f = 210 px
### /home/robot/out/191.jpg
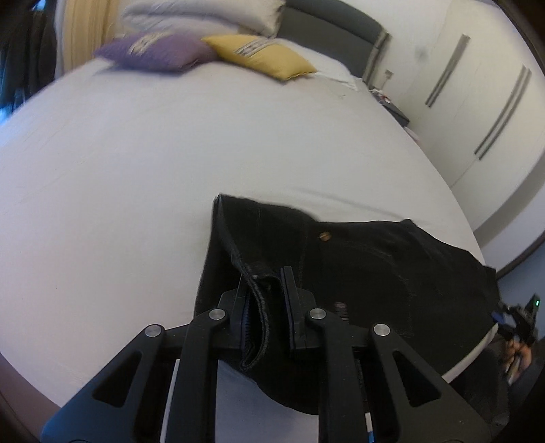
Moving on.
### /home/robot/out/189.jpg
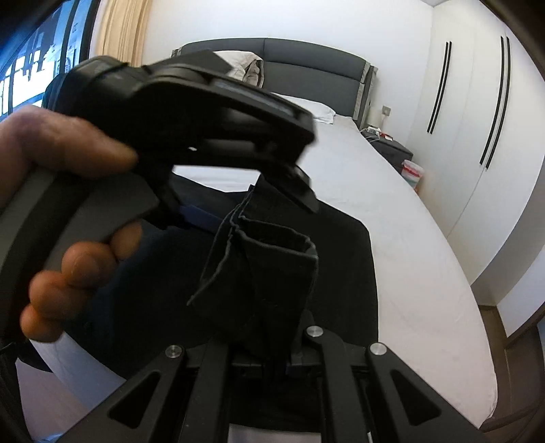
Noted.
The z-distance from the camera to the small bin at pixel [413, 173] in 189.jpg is 1333 millimetres.
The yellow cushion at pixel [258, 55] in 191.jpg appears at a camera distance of 634 millimetres.
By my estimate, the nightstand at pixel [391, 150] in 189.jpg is 1458 millimetres from the camera.
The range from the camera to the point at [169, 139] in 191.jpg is 283 millimetres.
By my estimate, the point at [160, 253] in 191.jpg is 181 millimetres from the camera.
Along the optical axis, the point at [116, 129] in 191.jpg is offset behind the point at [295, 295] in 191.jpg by 178 millimetres.
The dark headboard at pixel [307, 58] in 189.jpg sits 1349 millimetres from the camera.
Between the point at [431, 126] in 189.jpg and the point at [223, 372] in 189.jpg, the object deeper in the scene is the point at [431, 126] in 189.jpg.
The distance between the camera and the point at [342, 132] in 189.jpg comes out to 1077 millimetres.
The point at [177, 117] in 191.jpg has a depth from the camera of 325 millimetres.
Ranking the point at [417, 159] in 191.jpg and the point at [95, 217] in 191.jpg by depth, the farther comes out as the point at [417, 159] in 191.jpg.
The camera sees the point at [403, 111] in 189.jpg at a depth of 1503 millimetres.
